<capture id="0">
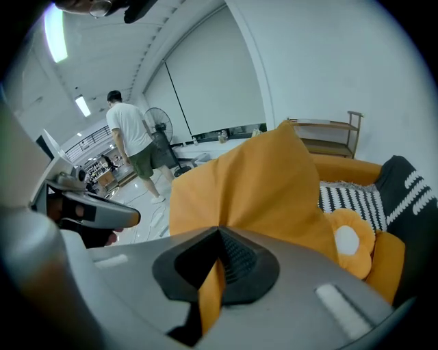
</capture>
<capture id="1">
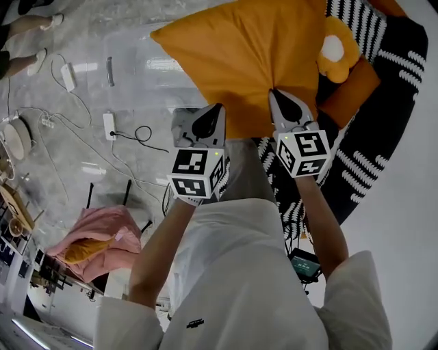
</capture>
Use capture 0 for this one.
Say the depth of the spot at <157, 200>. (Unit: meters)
1.61 m
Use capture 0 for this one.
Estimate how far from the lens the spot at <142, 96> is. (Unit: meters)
2.55 m
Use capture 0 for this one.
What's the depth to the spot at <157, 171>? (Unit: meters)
2.91 m
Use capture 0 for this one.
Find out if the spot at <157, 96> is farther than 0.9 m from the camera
yes
